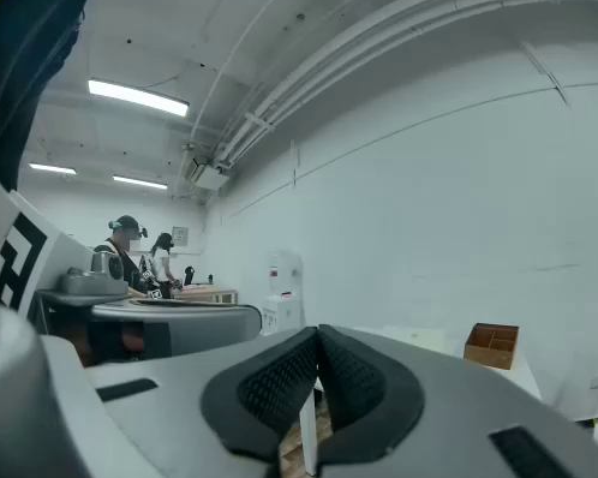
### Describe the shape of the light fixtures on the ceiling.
Long, thin rectangles

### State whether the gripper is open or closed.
Closed, or nearly so

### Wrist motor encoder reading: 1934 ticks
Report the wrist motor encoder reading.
1934 ticks

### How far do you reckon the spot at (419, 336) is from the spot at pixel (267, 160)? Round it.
Approx. 2.8 m.

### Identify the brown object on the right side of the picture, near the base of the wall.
It is an open brown box with divided compartments.

